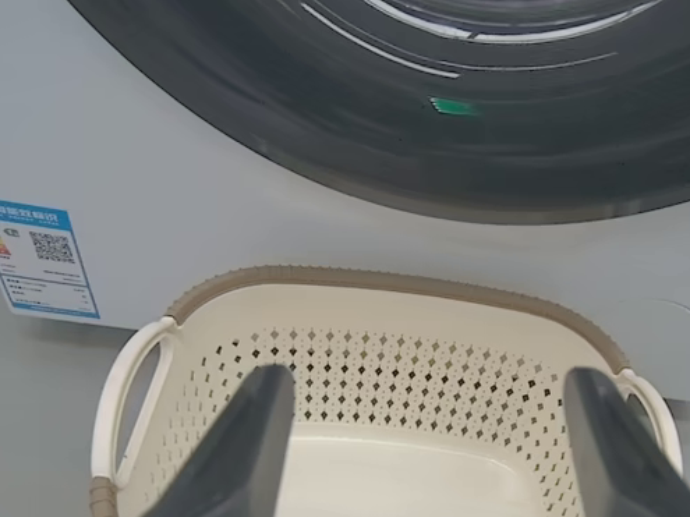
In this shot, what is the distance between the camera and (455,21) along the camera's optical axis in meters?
0.354

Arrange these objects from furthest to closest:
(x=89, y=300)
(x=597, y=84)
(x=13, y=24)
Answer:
(x=89, y=300) → (x=13, y=24) → (x=597, y=84)

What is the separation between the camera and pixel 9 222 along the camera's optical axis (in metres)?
0.525

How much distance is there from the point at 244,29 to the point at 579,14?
171 millimetres

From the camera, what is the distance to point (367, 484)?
0.458 m

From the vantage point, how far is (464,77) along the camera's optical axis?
35.8 centimetres

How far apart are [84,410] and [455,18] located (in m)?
0.350

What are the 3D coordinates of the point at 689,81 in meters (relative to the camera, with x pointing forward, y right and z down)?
(0.326, 0.171, -0.089)

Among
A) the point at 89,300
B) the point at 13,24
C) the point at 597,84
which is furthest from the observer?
the point at 89,300

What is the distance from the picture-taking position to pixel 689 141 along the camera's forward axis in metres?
0.339

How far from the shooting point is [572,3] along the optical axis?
0.345 metres

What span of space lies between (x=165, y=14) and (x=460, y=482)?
34.0cm

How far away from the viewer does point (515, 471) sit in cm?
46.4

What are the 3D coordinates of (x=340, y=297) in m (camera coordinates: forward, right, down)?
(0.447, -0.002, 0.026)

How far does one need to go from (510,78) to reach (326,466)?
0.280 meters

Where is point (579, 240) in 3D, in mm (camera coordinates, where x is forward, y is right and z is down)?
(458, 162, -13)

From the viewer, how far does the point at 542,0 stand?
352 millimetres

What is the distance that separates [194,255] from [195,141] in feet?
0.309

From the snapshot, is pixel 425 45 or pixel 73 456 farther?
pixel 73 456

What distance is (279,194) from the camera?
0.472 meters

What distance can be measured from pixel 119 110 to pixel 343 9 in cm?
17.1

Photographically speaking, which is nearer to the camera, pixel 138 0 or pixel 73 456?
pixel 138 0
